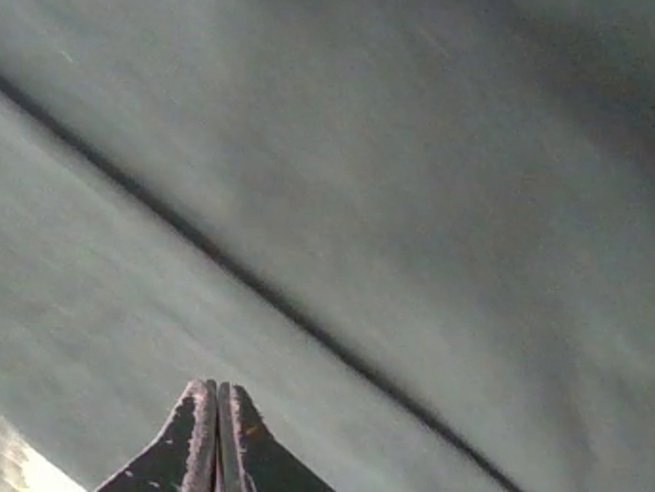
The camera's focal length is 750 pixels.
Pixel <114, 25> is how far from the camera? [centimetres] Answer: 16.7 cm
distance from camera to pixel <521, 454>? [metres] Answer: 0.193 m
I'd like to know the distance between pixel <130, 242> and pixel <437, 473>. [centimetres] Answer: 10.3 cm
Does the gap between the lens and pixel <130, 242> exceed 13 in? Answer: no
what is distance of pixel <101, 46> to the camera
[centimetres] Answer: 17.0 cm
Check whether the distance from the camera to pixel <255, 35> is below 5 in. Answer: no
